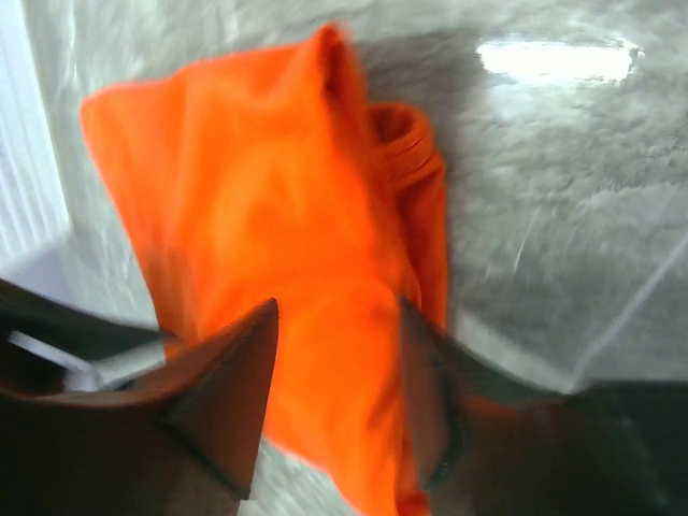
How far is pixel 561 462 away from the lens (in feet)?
0.124

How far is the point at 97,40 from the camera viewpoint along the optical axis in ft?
0.922

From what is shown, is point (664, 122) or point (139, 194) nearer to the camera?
point (664, 122)

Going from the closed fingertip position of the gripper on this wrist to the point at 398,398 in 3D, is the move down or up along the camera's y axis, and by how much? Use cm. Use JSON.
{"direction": "down", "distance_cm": 3.3}

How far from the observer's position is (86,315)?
0.858 ft

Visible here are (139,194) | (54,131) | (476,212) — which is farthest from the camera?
(54,131)

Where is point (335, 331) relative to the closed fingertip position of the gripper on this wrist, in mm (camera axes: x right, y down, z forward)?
(-1, 12, 19)

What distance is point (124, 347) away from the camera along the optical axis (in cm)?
27.1

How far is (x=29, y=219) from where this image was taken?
485mm

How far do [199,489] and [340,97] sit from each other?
106 millimetres

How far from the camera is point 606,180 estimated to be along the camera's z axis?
0.340 ft

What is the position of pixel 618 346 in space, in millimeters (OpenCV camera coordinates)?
(73, 25, 115)

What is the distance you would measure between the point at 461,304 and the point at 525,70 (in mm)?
76

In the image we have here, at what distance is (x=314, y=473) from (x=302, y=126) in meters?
0.234

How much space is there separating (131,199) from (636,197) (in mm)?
260

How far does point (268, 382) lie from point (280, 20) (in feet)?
0.435

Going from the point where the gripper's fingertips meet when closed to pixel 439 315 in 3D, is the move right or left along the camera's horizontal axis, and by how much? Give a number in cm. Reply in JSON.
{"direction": "right", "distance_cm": 3.6}

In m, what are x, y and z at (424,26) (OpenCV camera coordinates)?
(0.021, -0.067, 0.122)

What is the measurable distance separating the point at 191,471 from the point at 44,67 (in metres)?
0.450

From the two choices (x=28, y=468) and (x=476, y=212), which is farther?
(x=476, y=212)

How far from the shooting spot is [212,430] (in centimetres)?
8.0

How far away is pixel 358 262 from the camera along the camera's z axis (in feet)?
0.488

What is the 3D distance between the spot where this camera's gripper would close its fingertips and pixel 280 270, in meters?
0.044

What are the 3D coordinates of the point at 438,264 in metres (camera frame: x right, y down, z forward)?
(0.029, 0.003, 0.142)

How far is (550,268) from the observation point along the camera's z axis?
0.398 ft

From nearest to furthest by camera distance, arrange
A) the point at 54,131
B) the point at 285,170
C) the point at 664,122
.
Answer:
the point at 664,122, the point at 285,170, the point at 54,131

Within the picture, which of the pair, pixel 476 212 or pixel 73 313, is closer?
pixel 476 212
